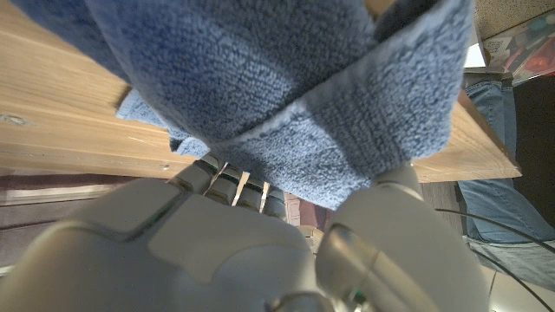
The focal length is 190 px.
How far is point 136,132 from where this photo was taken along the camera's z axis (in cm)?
22.6

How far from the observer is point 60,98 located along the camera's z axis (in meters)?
0.153

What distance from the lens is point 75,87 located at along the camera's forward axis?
0.453 ft

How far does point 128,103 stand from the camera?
0.505 ft

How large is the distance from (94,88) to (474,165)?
64.3 centimetres

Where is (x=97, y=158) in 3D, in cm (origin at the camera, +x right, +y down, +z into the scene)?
(-34.1, -0.8, 36.1)

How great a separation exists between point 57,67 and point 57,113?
95mm

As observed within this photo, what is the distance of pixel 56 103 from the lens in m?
0.161

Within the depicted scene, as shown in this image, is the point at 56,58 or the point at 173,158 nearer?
the point at 56,58

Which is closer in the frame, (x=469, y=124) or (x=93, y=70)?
(x=93, y=70)

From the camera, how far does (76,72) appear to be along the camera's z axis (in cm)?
12.1

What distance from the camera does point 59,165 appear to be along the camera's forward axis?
0.439m

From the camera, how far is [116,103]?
0.161 metres

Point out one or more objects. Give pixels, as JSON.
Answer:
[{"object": "towel", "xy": [286, 103]}]

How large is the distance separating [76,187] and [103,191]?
0.060m

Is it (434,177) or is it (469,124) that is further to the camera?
(434,177)

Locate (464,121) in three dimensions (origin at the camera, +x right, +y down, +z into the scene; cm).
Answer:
(19.1, -3.9, 19.9)
